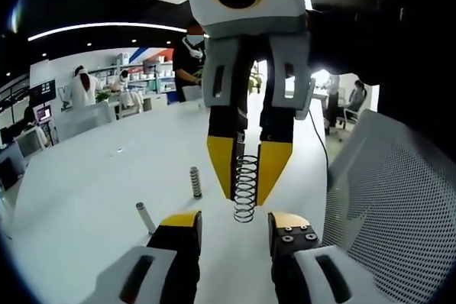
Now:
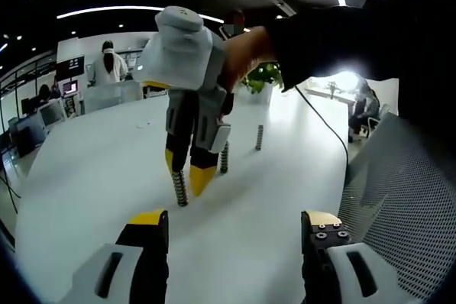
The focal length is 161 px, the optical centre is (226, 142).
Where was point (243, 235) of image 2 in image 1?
[226, 263]
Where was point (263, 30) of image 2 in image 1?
moved
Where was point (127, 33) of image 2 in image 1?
[95, 51]
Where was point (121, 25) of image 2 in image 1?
[89, 44]
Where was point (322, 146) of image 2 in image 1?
[299, 150]
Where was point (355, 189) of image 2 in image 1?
[339, 192]
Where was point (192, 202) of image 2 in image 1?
hidden
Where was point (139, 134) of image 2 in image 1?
[111, 162]
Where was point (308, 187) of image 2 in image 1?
[289, 199]
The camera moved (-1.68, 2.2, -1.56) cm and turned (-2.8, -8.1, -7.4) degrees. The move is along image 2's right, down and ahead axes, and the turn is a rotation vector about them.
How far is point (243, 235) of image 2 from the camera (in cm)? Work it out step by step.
In image 1: (226, 263)
Lens distortion: too large to triangulate
Depth: about 17.3 cm
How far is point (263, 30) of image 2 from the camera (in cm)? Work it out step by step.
In image 1: it moved, so can't triangulate
Depth: about 16.9 cm
